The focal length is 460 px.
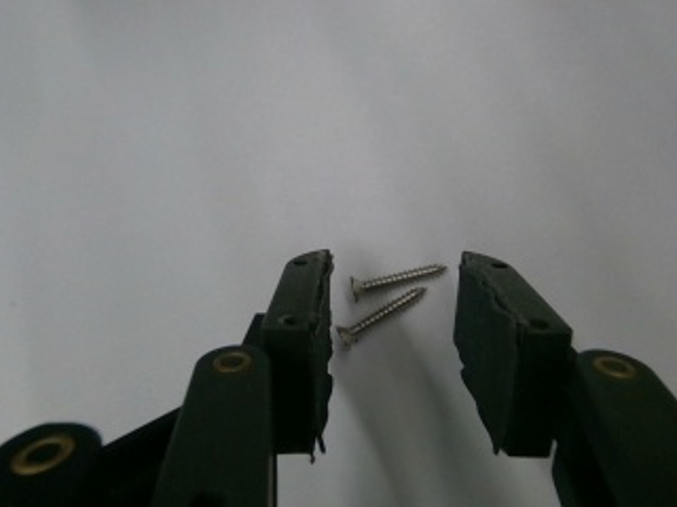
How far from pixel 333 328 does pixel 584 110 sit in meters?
0.094

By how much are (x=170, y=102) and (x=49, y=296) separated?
0.070 meters

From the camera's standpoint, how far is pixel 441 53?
5.55 inches

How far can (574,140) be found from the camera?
0.415ft

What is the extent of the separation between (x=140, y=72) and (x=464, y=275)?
5.03 inches

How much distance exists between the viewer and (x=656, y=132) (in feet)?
0.406

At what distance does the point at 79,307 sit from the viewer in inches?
5.17

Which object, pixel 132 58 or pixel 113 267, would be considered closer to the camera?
pixel 113 267

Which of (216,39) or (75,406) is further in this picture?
(216,39)

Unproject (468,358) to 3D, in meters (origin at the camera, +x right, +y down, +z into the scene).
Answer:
(0.025, 0.020, 0.088)

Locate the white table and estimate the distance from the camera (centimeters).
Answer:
(113,159), 14.5 centimeters

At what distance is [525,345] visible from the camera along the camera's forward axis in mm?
66

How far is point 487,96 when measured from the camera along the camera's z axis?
134 millimetres

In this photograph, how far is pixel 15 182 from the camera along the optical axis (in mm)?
147

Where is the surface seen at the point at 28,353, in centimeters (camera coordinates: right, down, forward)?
(-8.6, 2.8, 12.9)

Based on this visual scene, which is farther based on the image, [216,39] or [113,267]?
[216,39]

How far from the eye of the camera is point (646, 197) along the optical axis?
0.119 meters
